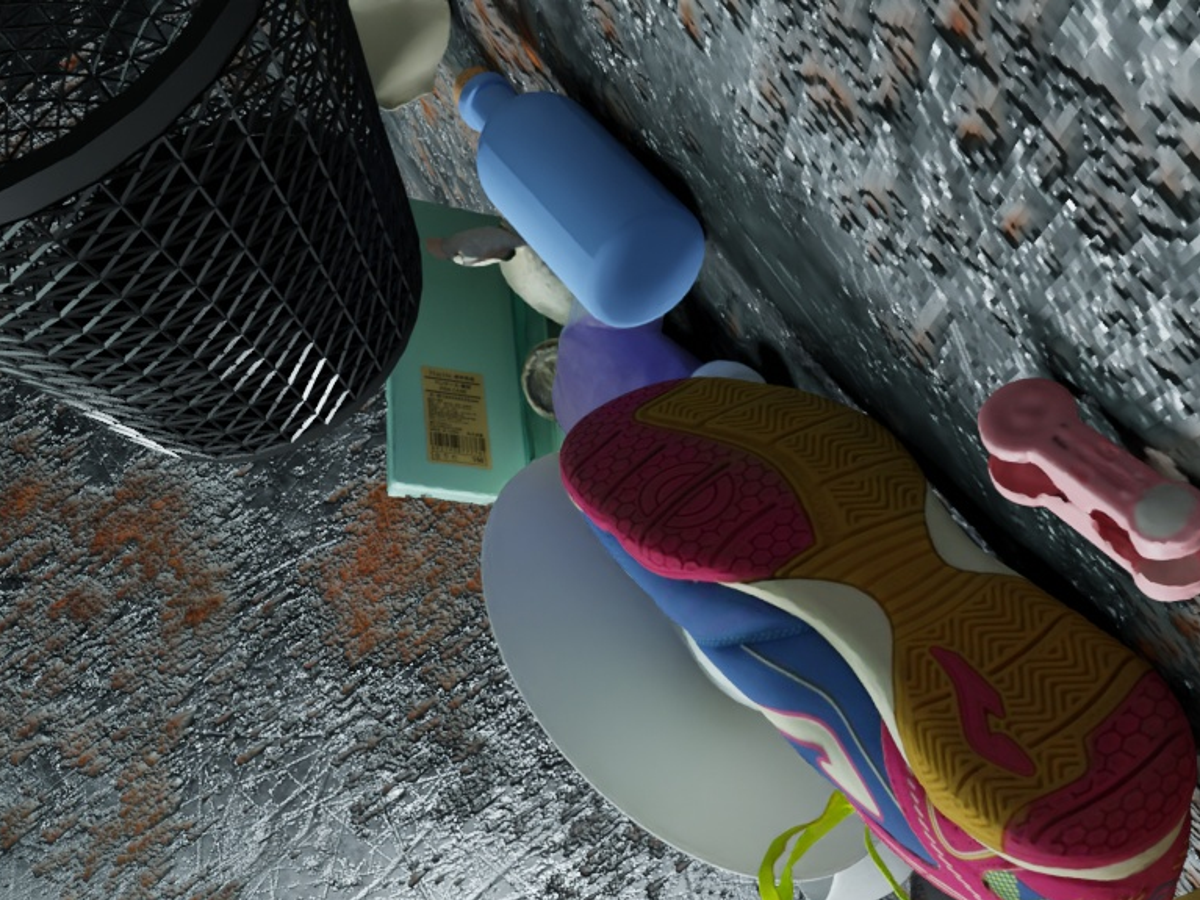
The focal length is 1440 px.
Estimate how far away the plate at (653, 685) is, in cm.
63.4
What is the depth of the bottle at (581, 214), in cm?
51.5
